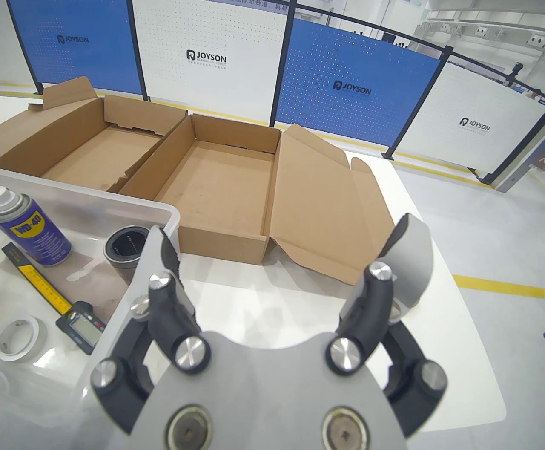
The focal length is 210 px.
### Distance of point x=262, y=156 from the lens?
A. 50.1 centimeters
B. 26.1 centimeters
A. 50.1 centimeters

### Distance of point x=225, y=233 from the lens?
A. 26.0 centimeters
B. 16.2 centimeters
A. 26.0 centimeters

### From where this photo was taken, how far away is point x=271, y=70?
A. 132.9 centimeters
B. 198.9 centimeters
B. 198.9 centimeters

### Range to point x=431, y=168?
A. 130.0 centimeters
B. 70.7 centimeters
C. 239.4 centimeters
C. 239.4 centimeters

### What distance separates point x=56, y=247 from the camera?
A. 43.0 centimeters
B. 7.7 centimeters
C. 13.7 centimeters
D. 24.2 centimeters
D. 24.2 centimeters

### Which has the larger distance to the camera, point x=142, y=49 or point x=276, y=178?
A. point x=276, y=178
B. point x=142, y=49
B. point x=142, y=49

